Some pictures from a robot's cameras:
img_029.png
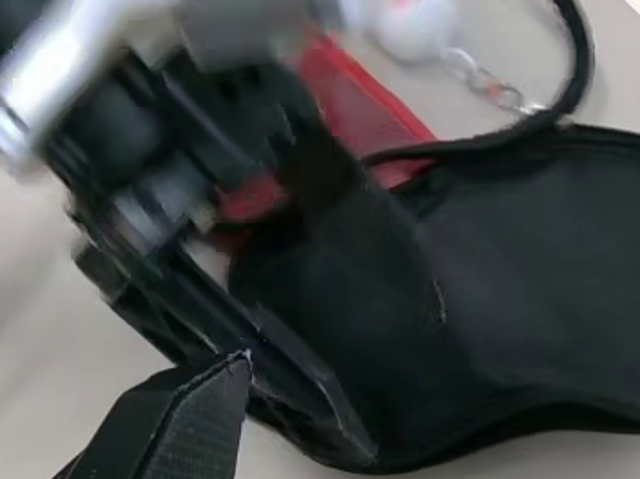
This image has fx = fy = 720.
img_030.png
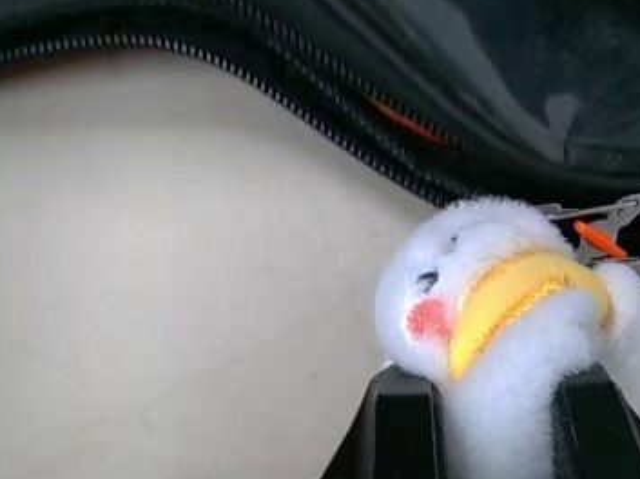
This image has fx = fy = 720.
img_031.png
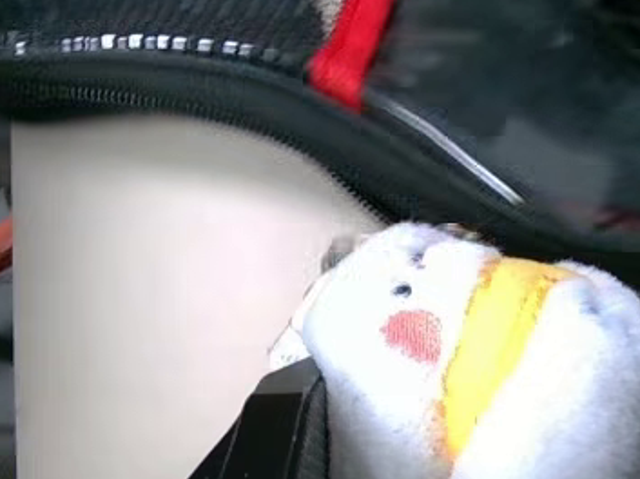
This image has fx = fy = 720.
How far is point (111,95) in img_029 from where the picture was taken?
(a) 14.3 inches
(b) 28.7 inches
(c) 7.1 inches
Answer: c
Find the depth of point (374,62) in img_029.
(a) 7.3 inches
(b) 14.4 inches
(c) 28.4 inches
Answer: b
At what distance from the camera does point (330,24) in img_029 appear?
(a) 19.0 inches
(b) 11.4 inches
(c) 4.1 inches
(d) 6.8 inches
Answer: d
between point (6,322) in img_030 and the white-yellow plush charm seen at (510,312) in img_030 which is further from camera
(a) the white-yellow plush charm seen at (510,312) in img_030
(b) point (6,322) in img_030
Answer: b
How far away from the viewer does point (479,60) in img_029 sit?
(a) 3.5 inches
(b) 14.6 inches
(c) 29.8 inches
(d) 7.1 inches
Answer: b
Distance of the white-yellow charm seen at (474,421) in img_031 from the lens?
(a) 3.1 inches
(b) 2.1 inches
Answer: a
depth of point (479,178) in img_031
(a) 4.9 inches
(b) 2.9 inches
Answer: a
